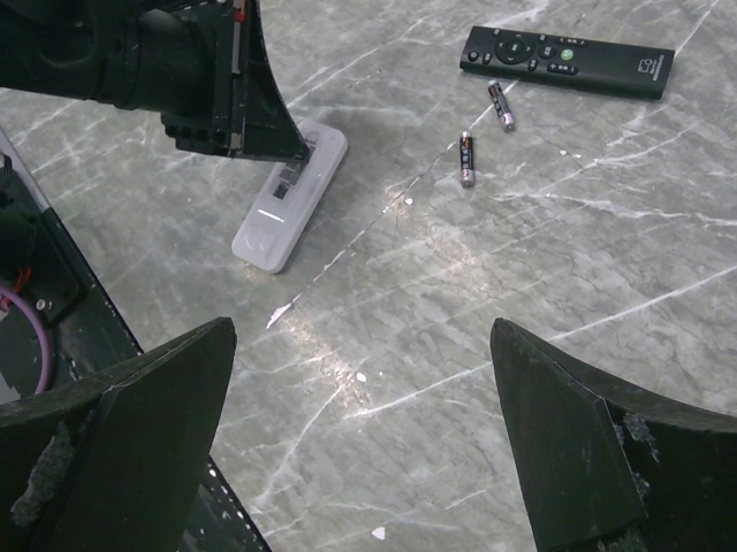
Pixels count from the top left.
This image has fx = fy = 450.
(1) If a tool sits on the left side of the long black remote near (592, 66) in the camera's view and pushes it sideways, will the long black remote near (592, 66) move away from the gripper?
Solution: yes
(2) When the wrist drifts right in the image from above the white rectangular remote near (293, 190), is it going away from or toward the long black remote near (592, 66)?
Solution: toward
(3) If you rotated this photo by 180 degrees, would the white rectangular remote near (293, 190) be the higher of the two, compared with the long black remote near (592, 66)?
Solution: yes
